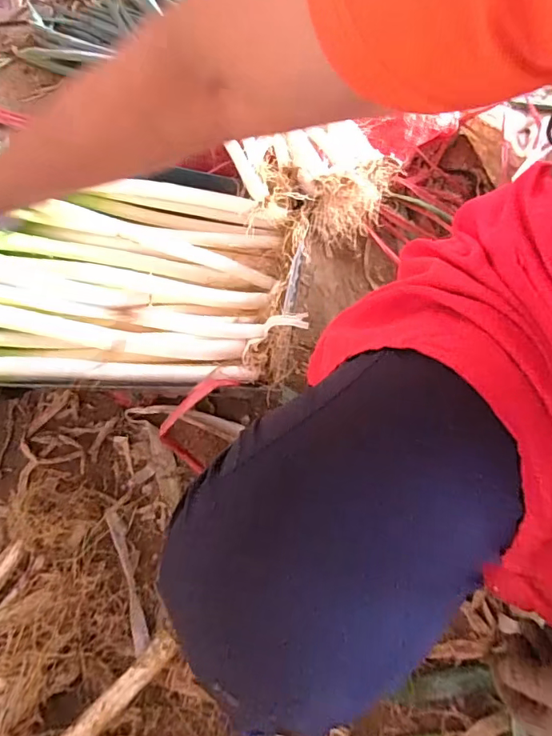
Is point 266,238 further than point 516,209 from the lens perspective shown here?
Yes

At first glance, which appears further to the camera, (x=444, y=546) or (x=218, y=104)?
(x=444, y=546)

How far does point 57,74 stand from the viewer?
0.929 metres

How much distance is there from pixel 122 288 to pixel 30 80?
0.676 m

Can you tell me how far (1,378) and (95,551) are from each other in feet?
0.724

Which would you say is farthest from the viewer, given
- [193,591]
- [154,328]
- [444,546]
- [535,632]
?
[154,328]

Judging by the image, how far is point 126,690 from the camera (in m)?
0.546

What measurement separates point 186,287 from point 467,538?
44.3 cm

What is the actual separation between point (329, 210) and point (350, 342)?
374mm

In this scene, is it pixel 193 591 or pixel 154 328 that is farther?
pixel 154 328

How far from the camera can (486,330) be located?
0.301 metres

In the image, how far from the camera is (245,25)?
21.0 centimetres

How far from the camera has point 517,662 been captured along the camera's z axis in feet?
1.573

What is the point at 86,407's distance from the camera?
2.256 ft

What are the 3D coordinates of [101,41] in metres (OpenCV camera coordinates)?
(-0.396, -0.746, 0.942)

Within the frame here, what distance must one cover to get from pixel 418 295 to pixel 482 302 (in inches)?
1.60

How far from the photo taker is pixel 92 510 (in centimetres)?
62.4

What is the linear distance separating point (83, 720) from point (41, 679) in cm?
5.6

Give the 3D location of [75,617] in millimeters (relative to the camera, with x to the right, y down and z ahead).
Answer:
(-210, 242, 569)

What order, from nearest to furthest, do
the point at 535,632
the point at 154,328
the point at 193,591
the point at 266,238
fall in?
the point at 193,591 → the point at 535,632 → the point at 154,328 → the point at 266,238

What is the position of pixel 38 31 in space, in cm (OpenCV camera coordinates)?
(-54.6, -77.9, 95.0)

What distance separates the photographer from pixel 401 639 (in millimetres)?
245

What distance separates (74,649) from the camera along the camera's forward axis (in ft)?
1.859
